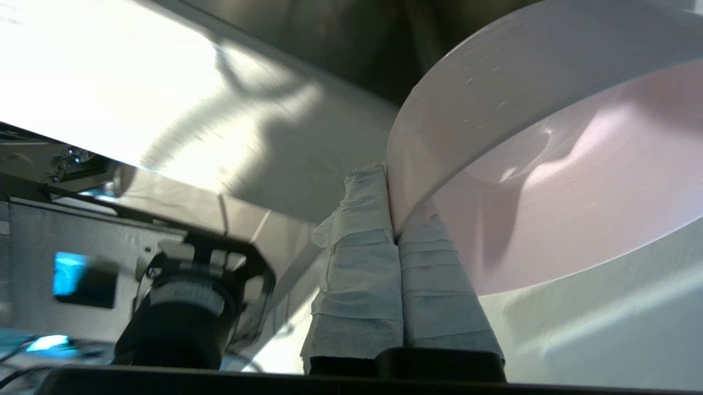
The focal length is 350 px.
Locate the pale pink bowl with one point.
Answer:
(549, 181)

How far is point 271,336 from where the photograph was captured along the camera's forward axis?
0.418 meters
